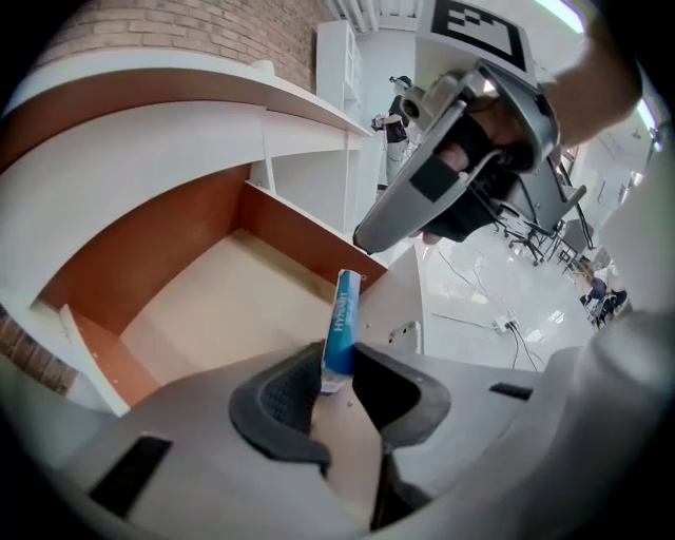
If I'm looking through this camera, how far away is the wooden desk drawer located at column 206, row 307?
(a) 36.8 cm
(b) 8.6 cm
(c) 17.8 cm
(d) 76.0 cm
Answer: (c) 17.8 cm
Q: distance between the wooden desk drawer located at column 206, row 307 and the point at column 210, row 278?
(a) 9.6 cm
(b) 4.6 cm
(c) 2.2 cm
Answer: (b) 4.6 cm
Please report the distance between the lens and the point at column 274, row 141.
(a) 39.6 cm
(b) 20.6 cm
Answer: (b) 20.6 cm
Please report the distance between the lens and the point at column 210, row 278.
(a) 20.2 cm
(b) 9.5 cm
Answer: (a) 20.2 cm
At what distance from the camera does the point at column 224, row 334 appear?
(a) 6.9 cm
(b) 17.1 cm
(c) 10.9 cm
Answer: (b) 17.1 cm
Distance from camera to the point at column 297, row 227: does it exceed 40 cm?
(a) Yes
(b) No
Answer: (b) No
